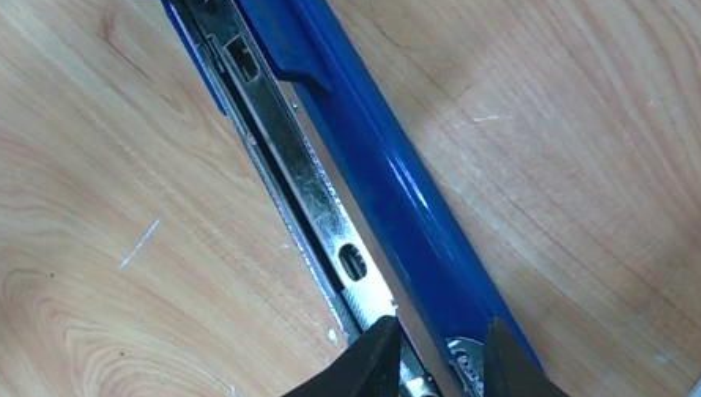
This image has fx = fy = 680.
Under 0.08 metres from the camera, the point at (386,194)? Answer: No.
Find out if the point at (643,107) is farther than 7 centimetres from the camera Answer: Yes.
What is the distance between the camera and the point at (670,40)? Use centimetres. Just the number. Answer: 14.7
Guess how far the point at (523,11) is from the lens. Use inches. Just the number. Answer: 6.4
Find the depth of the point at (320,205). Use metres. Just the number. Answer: 0.163
